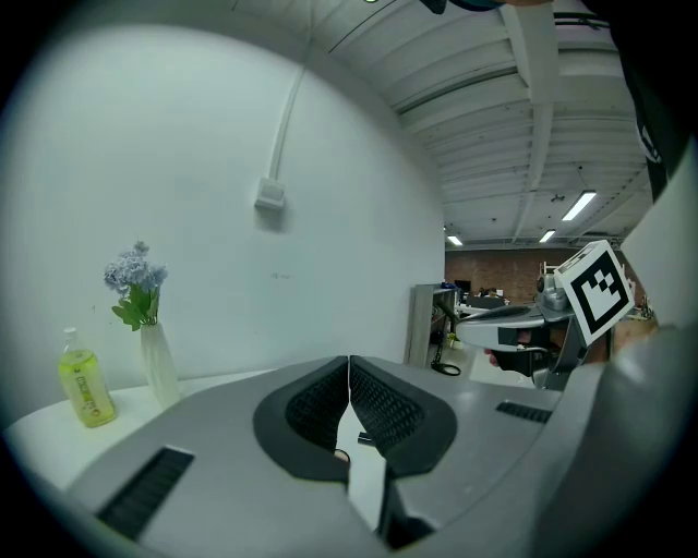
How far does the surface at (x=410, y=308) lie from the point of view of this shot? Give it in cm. It's about 119.8 centimeters away.
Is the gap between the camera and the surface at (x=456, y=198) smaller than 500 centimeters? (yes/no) yes
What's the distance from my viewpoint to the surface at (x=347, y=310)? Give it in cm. Its depth is about 75.9 centimeters.
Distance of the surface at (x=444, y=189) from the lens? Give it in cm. Somewhere near 229.2 centimeters.
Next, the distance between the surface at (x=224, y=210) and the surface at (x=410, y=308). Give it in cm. roughly 124.6 centimeters
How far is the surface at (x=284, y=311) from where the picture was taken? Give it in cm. Close to 55.7 centimeters.
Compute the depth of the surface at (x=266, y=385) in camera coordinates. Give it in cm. Around 6.7 centimeters.
